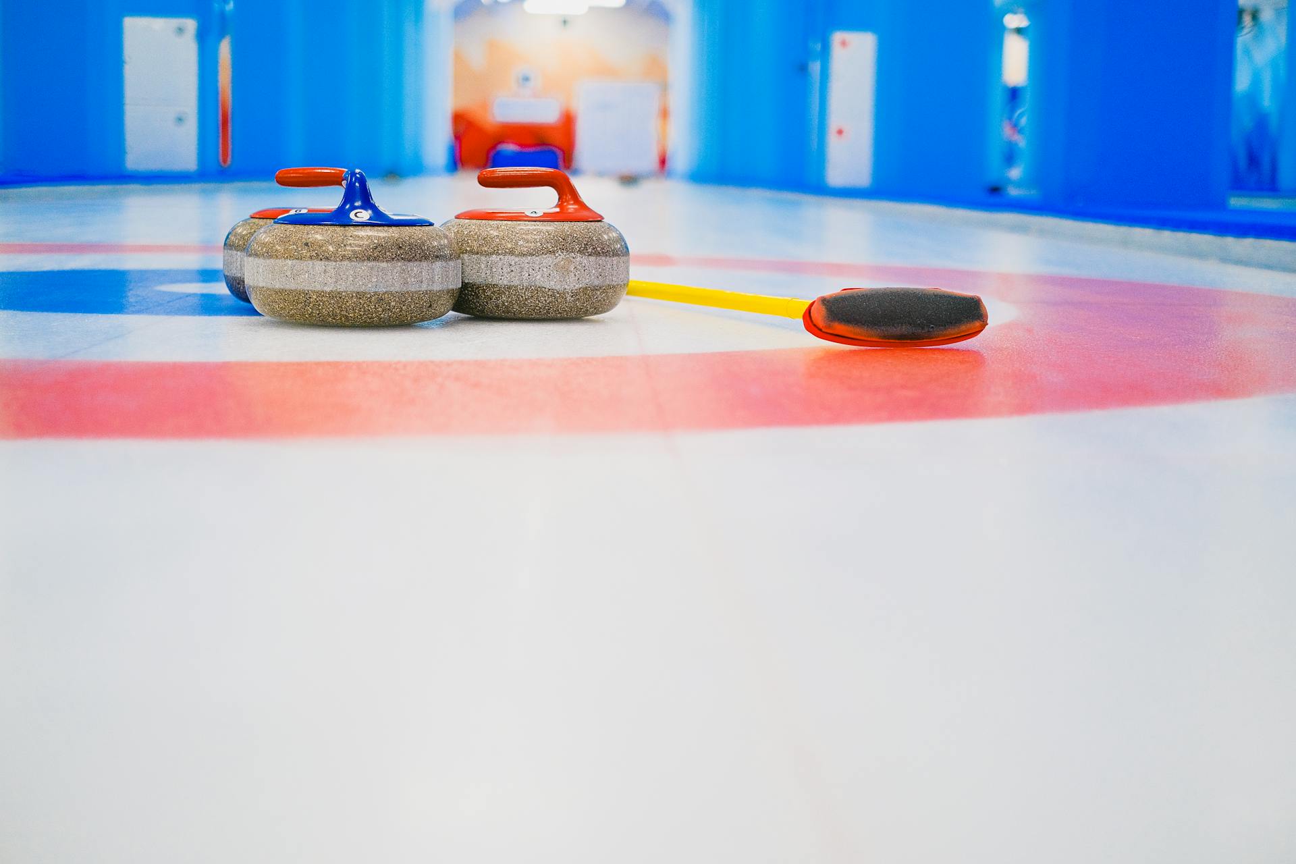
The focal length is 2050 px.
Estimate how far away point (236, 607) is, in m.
1.731
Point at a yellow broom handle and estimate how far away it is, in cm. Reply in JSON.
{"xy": [719, 298], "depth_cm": 306.4}
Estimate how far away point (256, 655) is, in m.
1.673
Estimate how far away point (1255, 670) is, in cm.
167.8
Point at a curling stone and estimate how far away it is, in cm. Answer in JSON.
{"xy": [350, 264], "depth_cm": 274.0}
